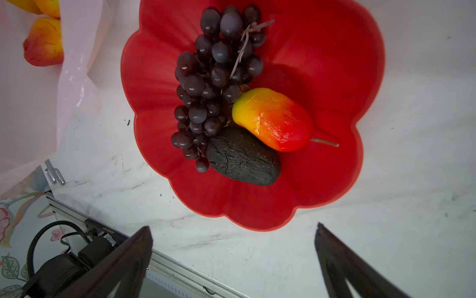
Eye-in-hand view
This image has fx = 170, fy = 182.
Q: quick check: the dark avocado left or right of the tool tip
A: Right
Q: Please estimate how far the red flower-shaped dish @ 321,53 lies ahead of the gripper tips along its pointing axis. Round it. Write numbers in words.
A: Nine centimetres
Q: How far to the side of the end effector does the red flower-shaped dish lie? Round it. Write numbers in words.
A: Right seven centimetres
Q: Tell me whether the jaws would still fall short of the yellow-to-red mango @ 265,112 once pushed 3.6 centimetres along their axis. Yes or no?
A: Yes
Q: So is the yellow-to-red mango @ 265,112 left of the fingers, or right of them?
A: Right
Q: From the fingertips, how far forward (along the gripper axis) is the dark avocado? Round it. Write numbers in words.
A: Eight centimetres
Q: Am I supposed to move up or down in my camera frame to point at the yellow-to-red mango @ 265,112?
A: Up
